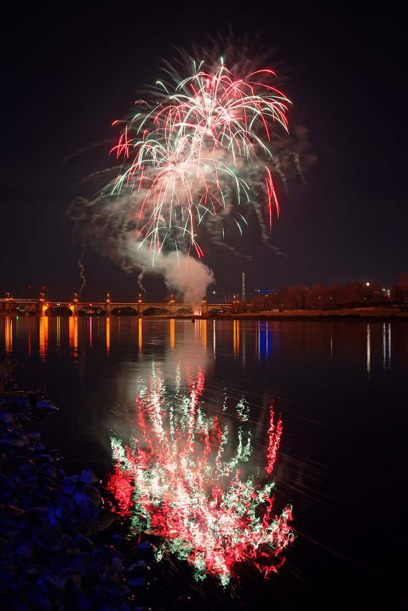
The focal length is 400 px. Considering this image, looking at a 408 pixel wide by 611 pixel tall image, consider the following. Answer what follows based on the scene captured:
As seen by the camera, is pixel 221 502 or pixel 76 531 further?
pixel 221 502

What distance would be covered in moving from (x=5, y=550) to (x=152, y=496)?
8.28ft

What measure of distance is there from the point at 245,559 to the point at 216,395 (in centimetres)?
1030

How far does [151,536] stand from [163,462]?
2.69 m

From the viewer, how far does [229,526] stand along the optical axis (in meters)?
5.72

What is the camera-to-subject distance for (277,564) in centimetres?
496

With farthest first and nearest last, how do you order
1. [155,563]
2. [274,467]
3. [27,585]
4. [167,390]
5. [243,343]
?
1. [243,343]
2. [167,390]
3. [274,467]
4. [155,563]
5. [27,585]

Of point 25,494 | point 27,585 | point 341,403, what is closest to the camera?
point 27,585

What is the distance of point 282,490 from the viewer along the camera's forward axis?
695 centimetres

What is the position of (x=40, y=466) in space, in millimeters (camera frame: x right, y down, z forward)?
(-3068, 3016, 7477)

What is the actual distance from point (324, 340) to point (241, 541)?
38.6m

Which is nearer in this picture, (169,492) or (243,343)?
(169,492)

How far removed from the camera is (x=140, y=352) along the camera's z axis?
31.6 metres

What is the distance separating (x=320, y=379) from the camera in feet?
60.2

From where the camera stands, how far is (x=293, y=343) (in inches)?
1593

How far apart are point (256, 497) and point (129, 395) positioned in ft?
30.9

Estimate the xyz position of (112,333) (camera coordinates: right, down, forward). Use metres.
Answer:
(-14.14, 4.32, 62.00)

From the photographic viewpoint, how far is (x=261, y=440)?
31.7ft

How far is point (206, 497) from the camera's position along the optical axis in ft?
21.6

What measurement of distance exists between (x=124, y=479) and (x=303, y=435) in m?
4.86

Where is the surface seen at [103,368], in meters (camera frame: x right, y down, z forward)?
(-5.67, 3.58, 22.59)

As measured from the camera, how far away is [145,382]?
713 inches
